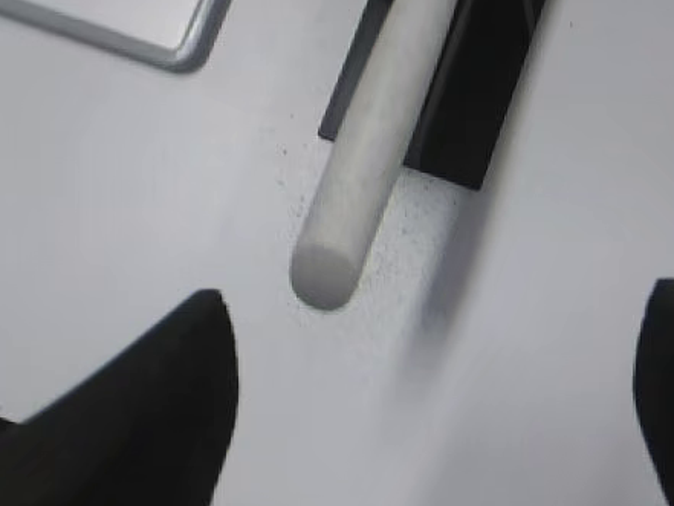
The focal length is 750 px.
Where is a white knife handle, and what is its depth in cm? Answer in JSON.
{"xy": [362, 170], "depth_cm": 19.3}
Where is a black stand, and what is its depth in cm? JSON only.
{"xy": [485, 71], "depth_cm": 34.6}
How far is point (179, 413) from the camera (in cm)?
9.6
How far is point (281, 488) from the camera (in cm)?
32.4
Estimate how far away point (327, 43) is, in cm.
34.9
